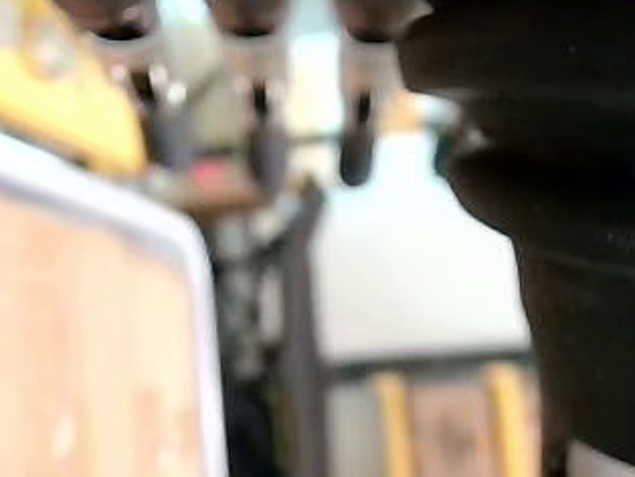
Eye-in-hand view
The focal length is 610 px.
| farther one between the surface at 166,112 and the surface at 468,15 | the surface at 166,112 |
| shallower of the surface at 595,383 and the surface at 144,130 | the surface at 595,383 |
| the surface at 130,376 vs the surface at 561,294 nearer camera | the surface at 561,294 |
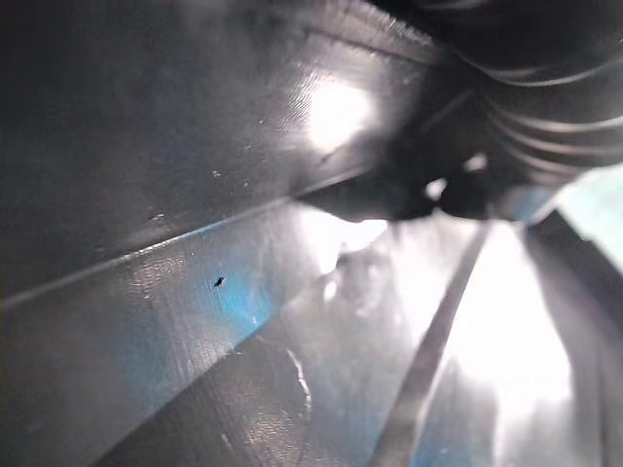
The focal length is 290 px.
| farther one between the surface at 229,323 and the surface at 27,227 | the surface at 229,323 |
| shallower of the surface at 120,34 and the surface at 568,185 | the surface at 120,34 |
